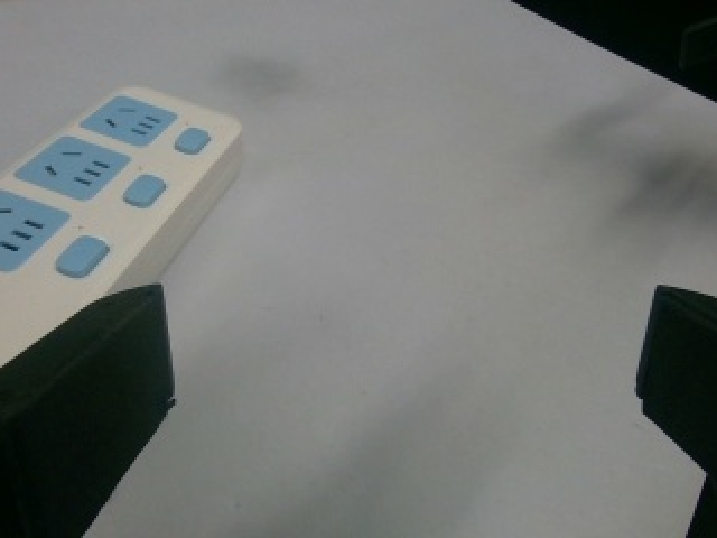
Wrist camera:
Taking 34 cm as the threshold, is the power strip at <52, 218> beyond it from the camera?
No.
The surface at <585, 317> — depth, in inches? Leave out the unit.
10.2
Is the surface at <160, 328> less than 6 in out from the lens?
Yes.
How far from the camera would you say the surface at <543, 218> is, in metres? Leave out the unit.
0.309
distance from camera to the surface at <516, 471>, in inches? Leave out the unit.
7.7
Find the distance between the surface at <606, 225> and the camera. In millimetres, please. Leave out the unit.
319
